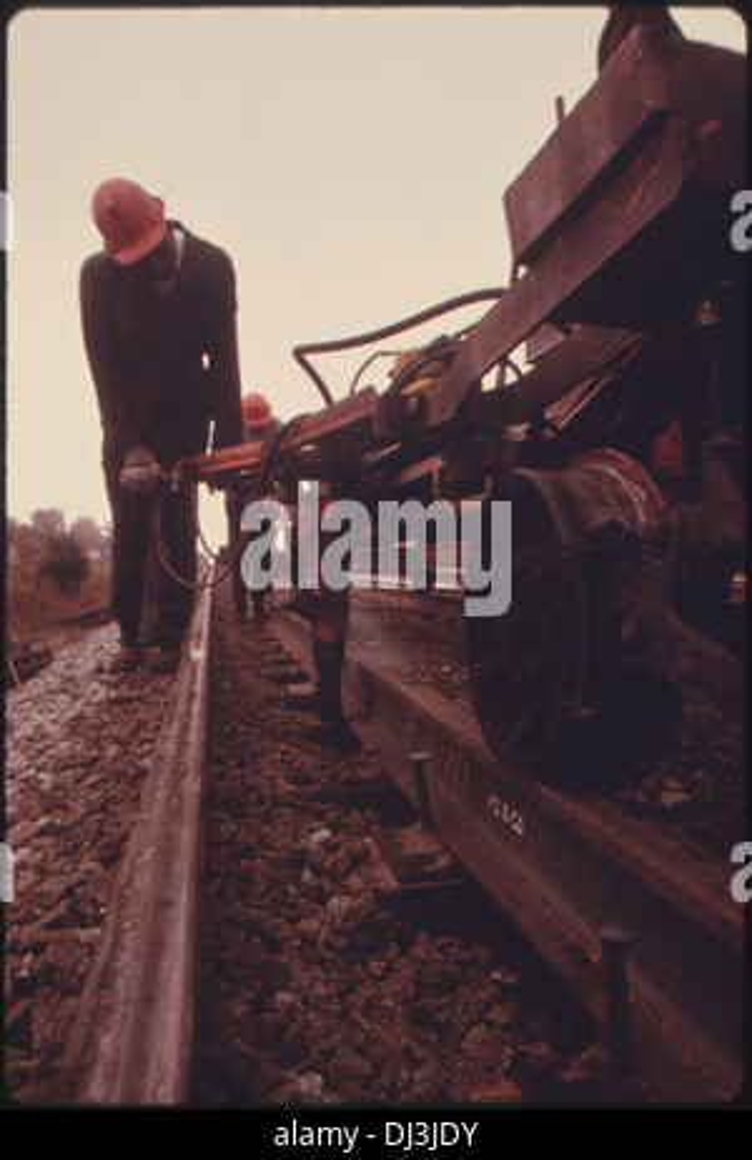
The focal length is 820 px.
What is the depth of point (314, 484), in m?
2.003
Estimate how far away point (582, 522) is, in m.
1.235
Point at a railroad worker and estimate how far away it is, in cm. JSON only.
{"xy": [156, 399], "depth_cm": 277.5}
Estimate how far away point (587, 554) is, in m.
1.214
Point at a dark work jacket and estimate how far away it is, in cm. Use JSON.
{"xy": [164, 354], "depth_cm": 274.2}
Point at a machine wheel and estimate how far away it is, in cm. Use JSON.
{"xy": [557, 607], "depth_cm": 131.0}
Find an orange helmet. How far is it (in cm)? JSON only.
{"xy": [129, 219], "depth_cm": 244.4}
